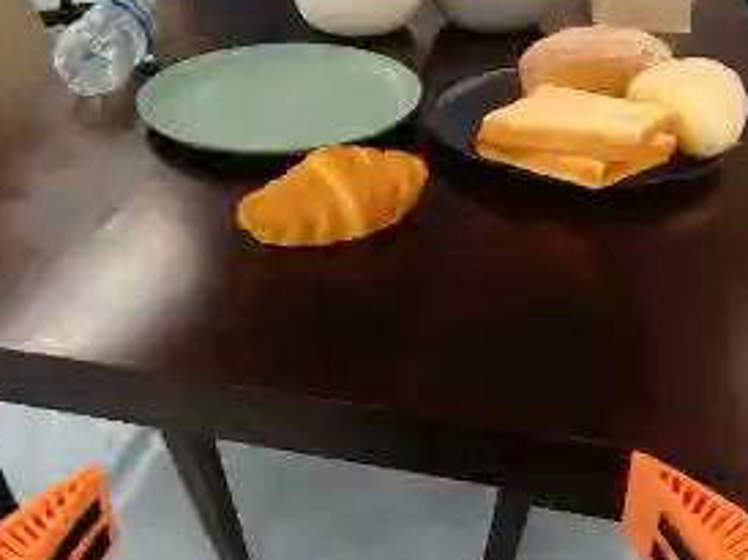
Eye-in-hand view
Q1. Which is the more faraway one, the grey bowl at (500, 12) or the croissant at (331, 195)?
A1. Looks like the grey bowl.

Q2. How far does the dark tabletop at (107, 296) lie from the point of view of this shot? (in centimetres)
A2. Around 39.2 cm.

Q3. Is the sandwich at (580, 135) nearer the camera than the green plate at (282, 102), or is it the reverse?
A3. It's the sandwich.

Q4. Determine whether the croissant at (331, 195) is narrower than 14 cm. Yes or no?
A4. Yes

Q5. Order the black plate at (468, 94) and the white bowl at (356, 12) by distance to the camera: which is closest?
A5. Closer: the black plate

